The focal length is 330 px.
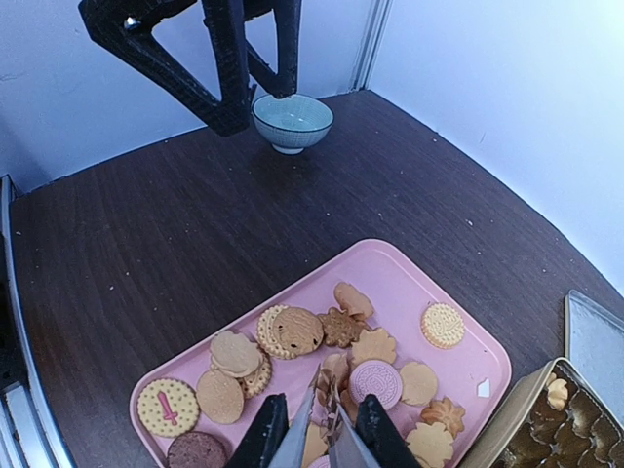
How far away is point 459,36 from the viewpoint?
1.655 feet

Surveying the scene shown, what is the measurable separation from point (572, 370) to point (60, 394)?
468 mm

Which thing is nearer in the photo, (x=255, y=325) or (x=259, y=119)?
(x=255, y=325)

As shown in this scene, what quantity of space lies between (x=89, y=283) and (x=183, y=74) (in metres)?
0.254

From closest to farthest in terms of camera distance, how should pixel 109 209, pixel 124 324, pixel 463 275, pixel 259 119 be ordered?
pixel 124 324, pixel 109 209, pixel 463 275, pixel 259 119

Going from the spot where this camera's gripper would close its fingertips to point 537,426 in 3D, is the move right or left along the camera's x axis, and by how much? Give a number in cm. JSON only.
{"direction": "right", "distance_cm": 18.9}

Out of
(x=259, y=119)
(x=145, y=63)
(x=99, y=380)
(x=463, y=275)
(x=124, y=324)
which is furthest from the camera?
(x=259, y=119)

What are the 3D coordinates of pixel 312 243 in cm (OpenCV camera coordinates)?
(-0.5, 1.2, 35.7)

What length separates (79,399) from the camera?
0.198m

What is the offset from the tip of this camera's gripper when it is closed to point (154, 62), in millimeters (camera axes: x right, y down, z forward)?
(-65, -121, 15)

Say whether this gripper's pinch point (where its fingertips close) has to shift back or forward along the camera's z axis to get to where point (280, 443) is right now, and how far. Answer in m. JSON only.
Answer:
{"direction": "back", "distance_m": 0.020}

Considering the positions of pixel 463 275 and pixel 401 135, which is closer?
pixel 463 275

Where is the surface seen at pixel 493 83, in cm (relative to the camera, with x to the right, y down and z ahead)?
(32.1, -26.9, 50.0)

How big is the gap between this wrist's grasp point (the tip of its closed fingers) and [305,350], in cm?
16.8

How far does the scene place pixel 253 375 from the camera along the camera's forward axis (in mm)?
238

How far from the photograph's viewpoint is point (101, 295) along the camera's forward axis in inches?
10.41

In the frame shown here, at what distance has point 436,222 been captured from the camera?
421 millimetres

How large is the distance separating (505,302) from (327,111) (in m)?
0.347

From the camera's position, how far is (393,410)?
24.5cm

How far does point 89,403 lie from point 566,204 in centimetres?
71.9

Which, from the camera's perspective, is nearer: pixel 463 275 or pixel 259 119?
pixel 463 275

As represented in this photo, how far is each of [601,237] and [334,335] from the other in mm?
528

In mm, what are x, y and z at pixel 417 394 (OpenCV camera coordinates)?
(84, 135, 245)

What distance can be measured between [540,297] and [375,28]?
23.65 inches

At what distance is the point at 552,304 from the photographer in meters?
0.364

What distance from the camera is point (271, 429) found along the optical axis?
71 mm

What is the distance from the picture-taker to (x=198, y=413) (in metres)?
0.214
